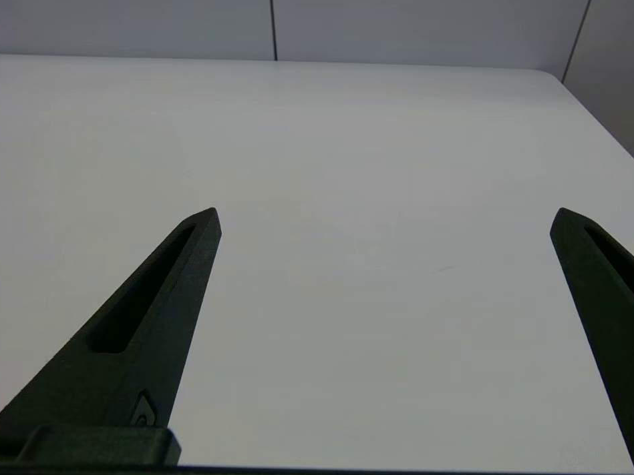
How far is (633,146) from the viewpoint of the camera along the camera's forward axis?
0.641 meters

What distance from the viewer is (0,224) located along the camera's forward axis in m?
0.382

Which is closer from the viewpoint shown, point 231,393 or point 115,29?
point 231,393

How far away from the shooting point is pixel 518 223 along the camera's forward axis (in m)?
0.354

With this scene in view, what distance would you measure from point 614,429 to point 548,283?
10.7 cm

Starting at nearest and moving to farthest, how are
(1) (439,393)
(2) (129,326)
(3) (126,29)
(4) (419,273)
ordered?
1. (2) (129,326)
2. (1) (439,393)
3. (4) (419,273)
4. (3) (126,29)

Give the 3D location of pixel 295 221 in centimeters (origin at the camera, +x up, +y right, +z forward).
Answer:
(1.3, -1.7, 36.9)

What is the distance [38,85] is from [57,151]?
8.09 inches

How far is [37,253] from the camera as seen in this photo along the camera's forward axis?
35.4 centimetres

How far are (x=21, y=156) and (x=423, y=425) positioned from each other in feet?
1.532

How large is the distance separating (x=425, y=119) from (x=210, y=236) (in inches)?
16.67

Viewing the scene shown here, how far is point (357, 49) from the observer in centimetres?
61.8

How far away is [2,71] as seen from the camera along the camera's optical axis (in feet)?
2.111

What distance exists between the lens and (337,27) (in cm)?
60.0

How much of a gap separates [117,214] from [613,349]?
382 millimetres

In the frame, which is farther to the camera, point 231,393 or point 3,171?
point 3,171

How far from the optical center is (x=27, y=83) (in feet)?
1.994

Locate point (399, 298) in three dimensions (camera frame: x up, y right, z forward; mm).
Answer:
(-43, 59, 304)

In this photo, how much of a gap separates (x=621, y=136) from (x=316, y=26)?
492 mm

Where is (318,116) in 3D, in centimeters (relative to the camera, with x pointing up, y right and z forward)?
(14.2, 0.2, 50.9)

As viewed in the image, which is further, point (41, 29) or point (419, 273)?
point (41, 29)

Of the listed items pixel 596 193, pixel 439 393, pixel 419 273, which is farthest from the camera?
pixel 596 193

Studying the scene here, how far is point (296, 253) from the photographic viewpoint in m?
0.341
